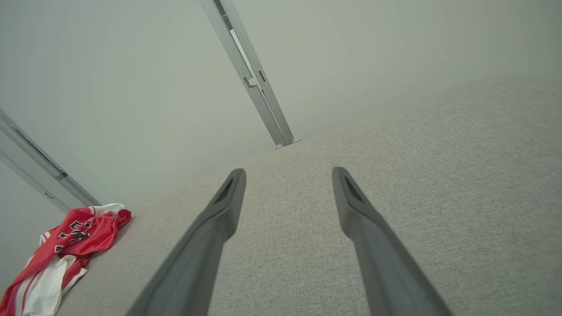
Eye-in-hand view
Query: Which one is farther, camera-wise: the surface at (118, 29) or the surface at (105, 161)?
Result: surface at (105, 161)
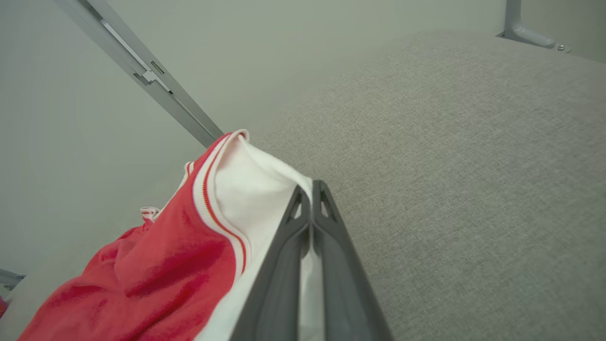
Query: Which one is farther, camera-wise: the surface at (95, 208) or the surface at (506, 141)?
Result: surface at (95, 208)
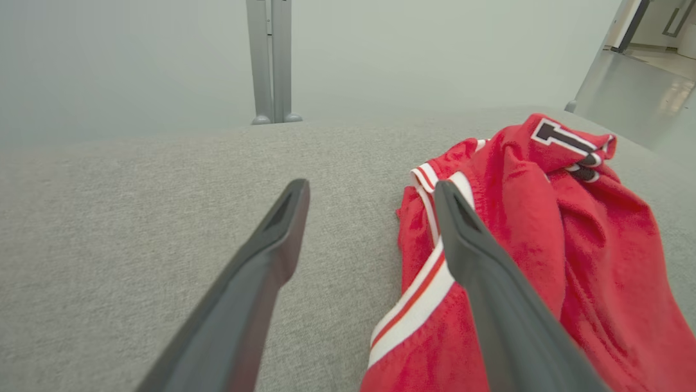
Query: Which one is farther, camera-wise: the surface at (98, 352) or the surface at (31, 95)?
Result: surface at (31, 95)
